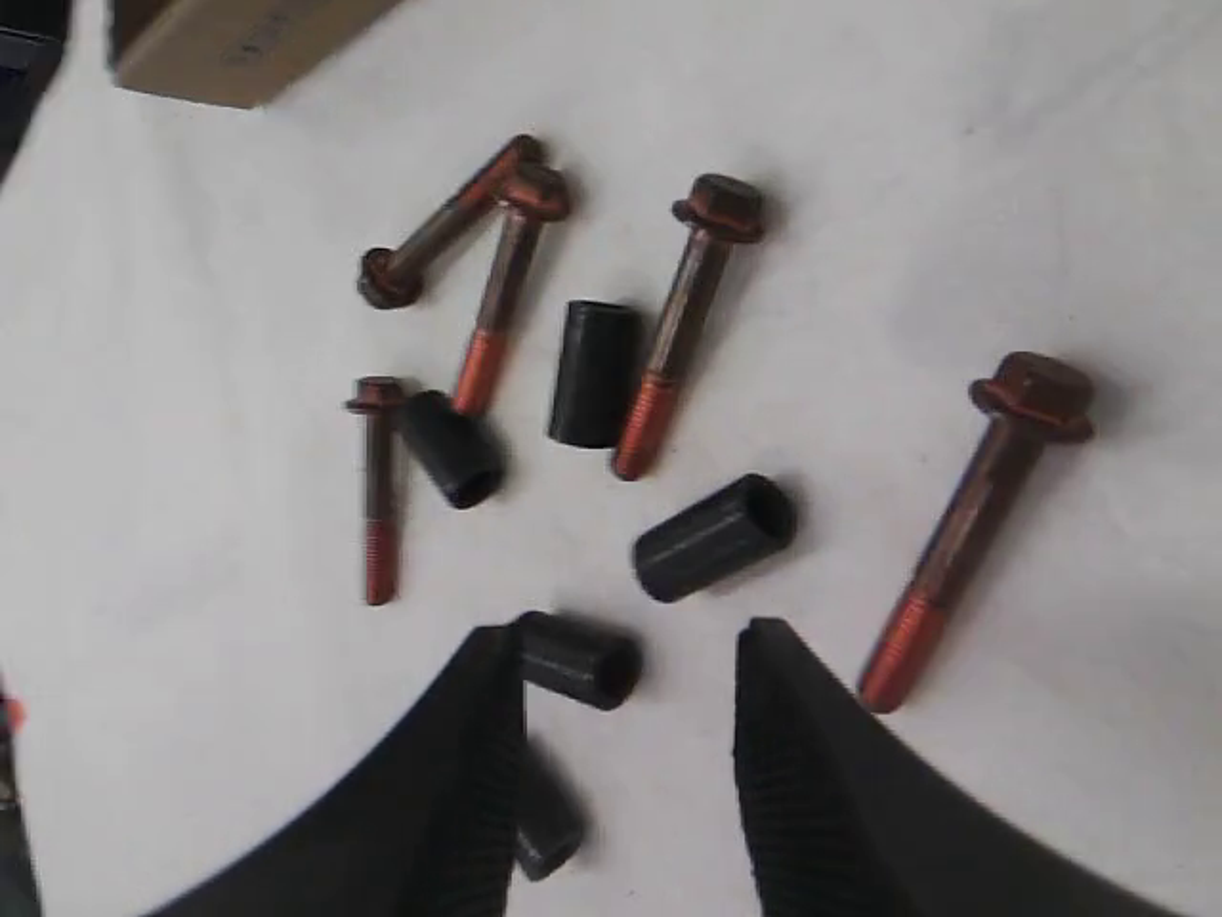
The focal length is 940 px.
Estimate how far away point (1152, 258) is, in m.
0.16
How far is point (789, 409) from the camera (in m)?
0.21
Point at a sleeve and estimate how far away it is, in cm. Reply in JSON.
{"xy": [577, 660], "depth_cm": 23.7}
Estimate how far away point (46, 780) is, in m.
0.59
